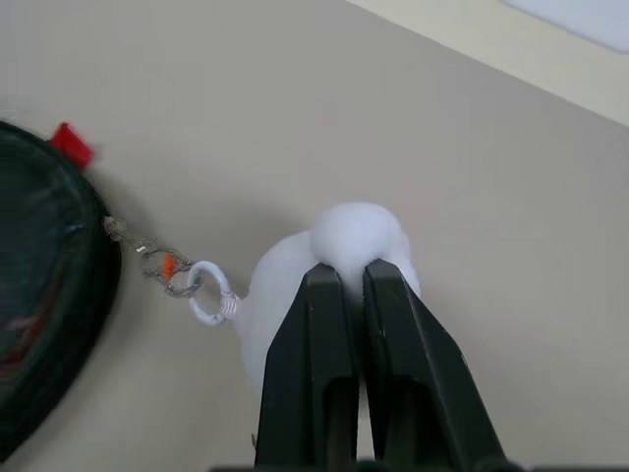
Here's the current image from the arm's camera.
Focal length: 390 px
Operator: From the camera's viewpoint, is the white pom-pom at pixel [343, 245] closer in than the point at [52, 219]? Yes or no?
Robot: Yes.
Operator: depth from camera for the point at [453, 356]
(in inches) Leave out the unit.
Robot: 2.6
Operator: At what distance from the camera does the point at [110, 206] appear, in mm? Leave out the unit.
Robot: 192
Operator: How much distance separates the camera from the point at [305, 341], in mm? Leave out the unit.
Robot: 68
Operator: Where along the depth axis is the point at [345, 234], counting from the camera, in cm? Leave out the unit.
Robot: 9.1
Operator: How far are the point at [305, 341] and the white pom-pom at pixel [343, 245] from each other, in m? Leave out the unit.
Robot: 0.028
